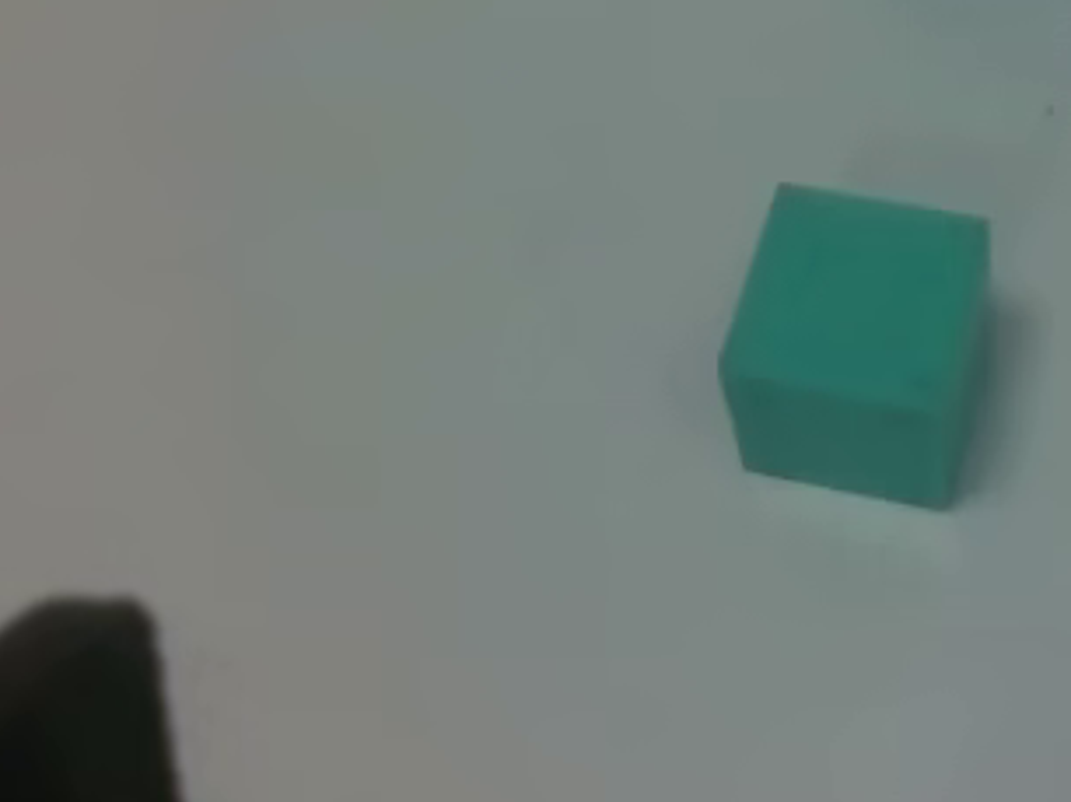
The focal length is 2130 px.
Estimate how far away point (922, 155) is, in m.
0.443
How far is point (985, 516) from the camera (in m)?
0.391
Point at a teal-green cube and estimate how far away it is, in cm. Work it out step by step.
Location: (855, 337)
Endpoints: (828, 483), (884, 202)
Size in the image = sqrt((884 - 828)^2 + (483 - 202)^2) = 287 px
Actual size ≈ 5.3 cm
Depth = focal length * actual size / size in the image = 2130 * 5.3 / 287 = 39.3 cm
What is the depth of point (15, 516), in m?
0.399
